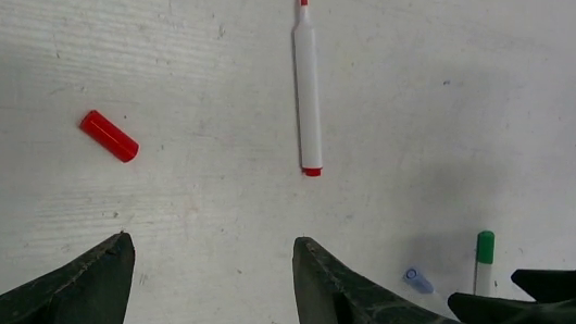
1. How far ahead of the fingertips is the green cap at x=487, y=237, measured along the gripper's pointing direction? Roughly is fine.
About 0.14 m, forward only.
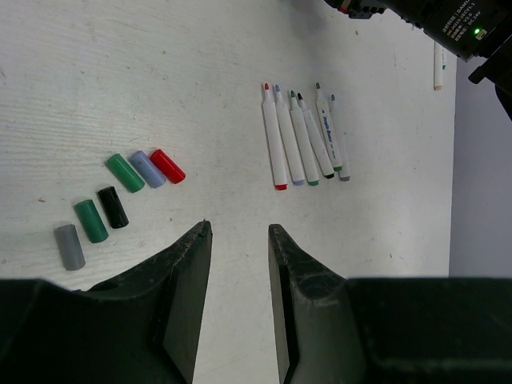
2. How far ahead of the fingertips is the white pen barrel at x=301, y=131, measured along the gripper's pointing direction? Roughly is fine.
About 0.20 m, forward only.
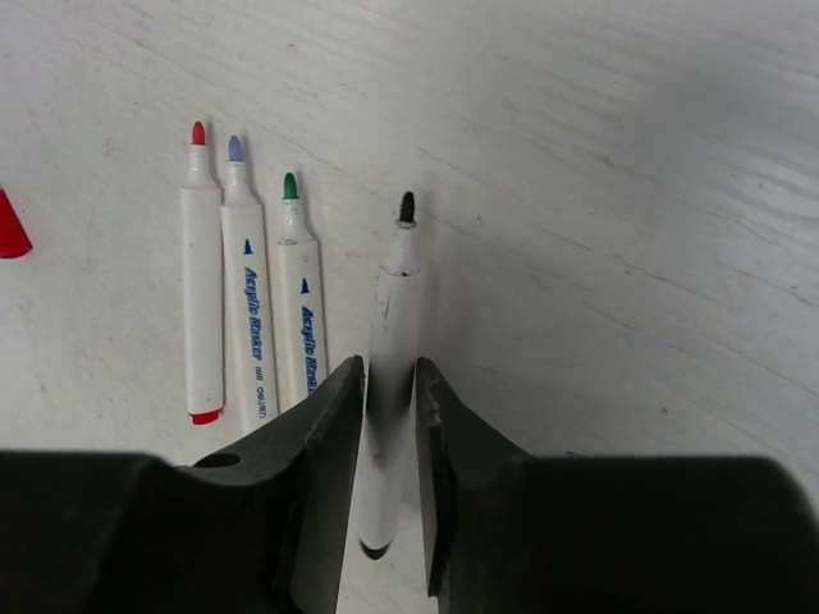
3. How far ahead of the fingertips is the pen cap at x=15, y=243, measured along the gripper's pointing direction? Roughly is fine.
About 0.08 m, forward only.
